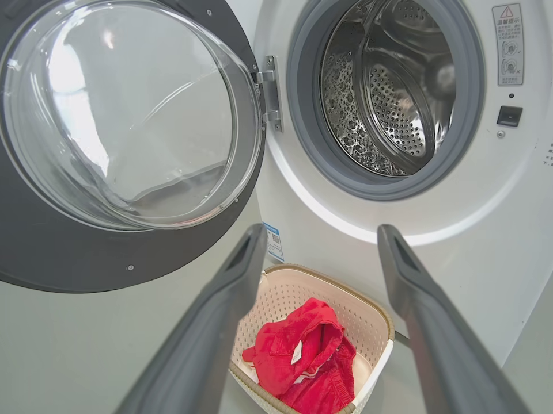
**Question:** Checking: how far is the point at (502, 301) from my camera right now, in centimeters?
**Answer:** 35.4 centimeters

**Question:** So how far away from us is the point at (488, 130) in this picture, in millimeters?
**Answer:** 303 millimeters

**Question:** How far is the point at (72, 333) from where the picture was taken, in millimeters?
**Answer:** 703 millimeters

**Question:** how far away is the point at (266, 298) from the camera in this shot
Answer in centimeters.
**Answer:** 60.1 centimeters

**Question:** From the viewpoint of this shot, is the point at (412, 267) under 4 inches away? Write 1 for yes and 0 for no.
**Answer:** 1

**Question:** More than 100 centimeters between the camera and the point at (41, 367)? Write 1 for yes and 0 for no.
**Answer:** 0

